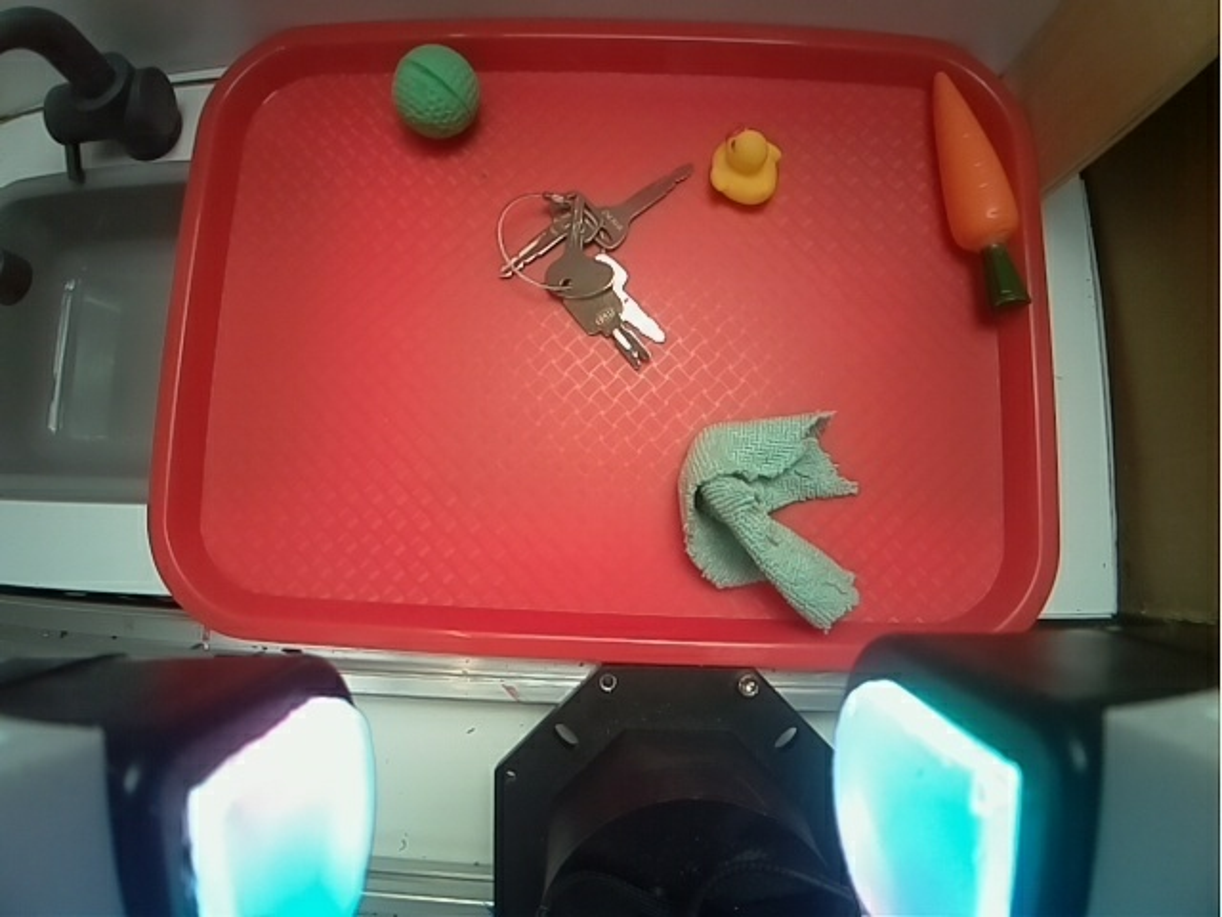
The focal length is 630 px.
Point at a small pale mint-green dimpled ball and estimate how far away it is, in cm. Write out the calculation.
Pixel: (436, 92)
Endpoints: (392, 91), (480, 91)
Apparent size = 480 − 392 = 88 px
Real size ≈ 4.3 cm
Depth = focal length × real size ÷ apparent size = 630 × 4.3 ÷ 88 = 30.8 cm
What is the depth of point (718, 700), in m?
0.275
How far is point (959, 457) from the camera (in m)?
0.301
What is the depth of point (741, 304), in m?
0.309
